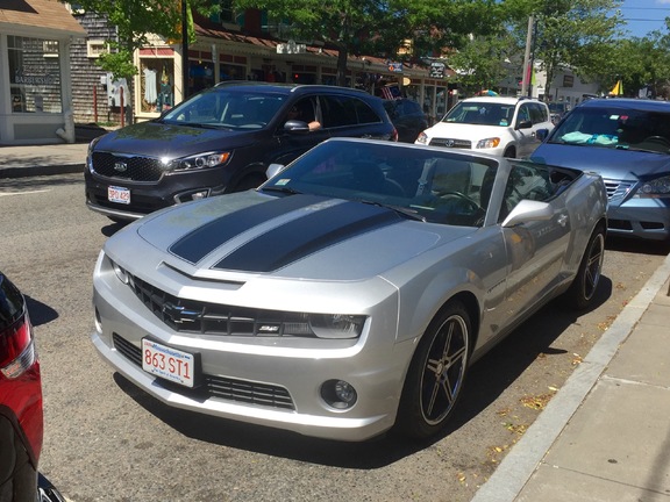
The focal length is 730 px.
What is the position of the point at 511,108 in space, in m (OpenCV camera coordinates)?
(3.95, -3.20, 16.42)

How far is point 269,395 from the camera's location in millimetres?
3360

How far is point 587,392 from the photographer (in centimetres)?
443

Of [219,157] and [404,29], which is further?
[404,29]

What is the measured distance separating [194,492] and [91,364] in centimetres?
167

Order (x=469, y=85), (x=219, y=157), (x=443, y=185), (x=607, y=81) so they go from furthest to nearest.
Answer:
(x=607, y=81), (x=469, y=85), (x=219, y=157), (x=443, y=185)

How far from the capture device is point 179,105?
362 inches

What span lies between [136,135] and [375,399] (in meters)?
5.67

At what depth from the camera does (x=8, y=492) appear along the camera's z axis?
1.88 metres

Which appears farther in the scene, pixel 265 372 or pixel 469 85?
pixel 469 85

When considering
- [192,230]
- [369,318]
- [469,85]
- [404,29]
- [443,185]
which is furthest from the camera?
[469,85]

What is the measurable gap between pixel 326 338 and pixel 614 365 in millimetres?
2559

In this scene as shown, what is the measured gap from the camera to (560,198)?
18.5ft

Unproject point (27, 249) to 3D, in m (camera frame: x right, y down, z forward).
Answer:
(-3.12, -0.02, 7.47)

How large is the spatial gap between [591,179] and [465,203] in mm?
2411

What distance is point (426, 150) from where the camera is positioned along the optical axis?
16.5ft

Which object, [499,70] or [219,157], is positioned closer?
[219,157]

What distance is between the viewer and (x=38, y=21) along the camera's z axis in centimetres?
1790

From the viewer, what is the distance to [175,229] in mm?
4102

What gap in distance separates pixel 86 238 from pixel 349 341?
18.5 ft

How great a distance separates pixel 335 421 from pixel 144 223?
1787 millimetres

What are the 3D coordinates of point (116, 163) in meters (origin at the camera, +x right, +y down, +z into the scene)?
(-2.29, -0.92, 7.72)

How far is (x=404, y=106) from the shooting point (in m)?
20.5
